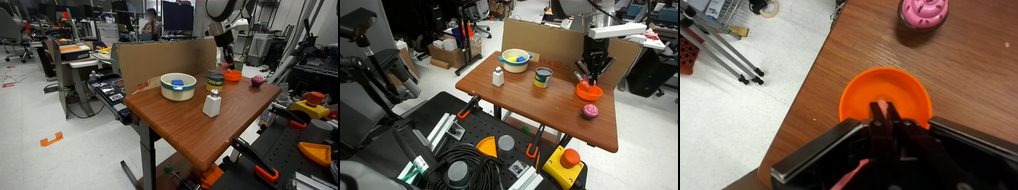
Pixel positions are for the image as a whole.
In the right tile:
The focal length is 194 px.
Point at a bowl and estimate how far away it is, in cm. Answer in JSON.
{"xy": [862, 84], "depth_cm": 20.3}
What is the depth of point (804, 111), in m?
0.235
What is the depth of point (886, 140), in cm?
10.2
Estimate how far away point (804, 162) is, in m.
0.091
